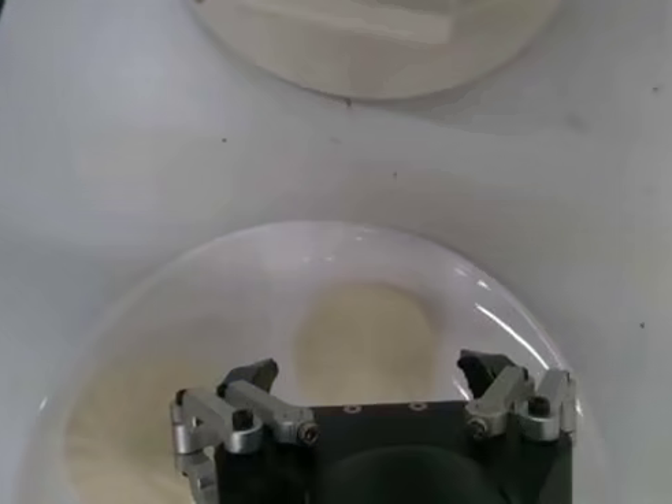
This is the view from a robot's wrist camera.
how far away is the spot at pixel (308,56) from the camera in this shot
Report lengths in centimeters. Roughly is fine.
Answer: roughly 29 cm
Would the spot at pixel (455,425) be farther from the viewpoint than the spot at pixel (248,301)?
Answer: no
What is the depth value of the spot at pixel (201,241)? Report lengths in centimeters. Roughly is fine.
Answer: roughly 27 cm
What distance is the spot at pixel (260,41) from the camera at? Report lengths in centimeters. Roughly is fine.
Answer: roughly 29 cm
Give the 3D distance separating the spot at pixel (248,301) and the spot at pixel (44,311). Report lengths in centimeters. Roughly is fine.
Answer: roughly 12 cm
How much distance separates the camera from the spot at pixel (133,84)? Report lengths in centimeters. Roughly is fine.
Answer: roughly 29 cm
